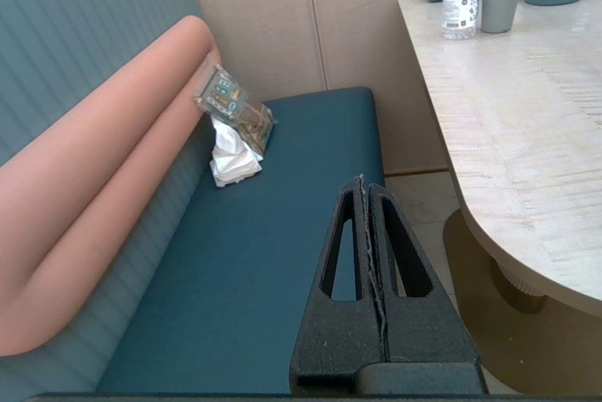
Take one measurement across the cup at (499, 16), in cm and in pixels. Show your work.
Real size ≈ 6.1 cm
Opposite edges: (482, 16), (513, 16)
Apparent size = 513 − 482 = 31 px
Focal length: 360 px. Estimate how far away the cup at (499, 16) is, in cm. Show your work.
Depth = focal length × real size ÷ apparent size = 360 × 6.1 ÷ 31 = 70.8 cm
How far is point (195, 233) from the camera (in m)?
0.91
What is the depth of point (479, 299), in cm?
111.2
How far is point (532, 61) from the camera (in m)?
0.62
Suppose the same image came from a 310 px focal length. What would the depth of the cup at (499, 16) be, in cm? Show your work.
Depth = focal length × real size ÷ apparent size = 310 × 6.1 ÷ 31 = 61.0 cm
